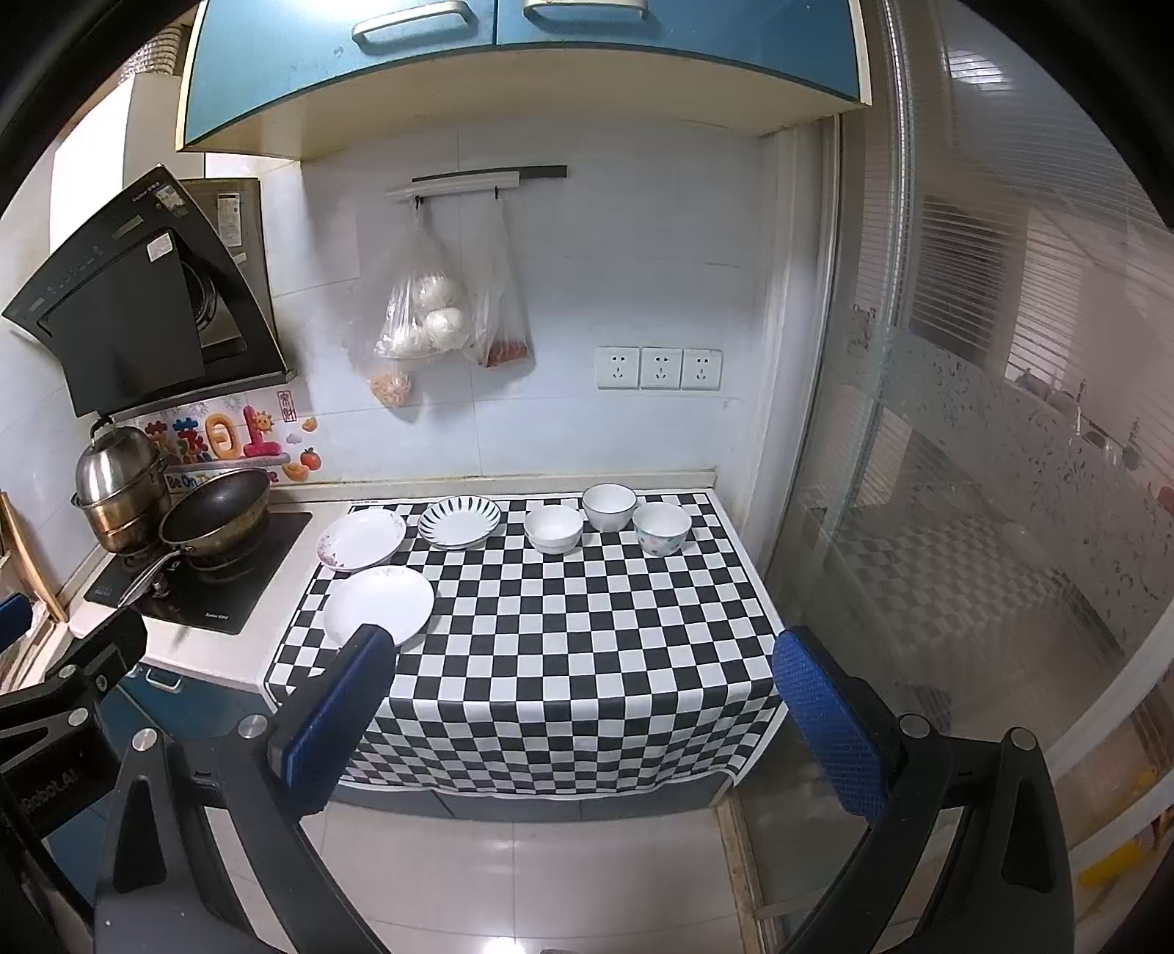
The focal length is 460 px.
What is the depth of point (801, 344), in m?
0.704
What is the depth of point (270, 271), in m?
0.685
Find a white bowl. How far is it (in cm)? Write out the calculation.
Pixel: (609, 505)
Opposite edges: (584, 509), (636, 506)
Size in the image = √((636 − 584)² + (509 − 506)²) = 52 px
Physical size ≈ 10.0 cm
Depth = focal length × physical size ÷ size in the image = 460 × 10.0 ÷ 52 = 88.5 cm
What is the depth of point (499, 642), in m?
0.659
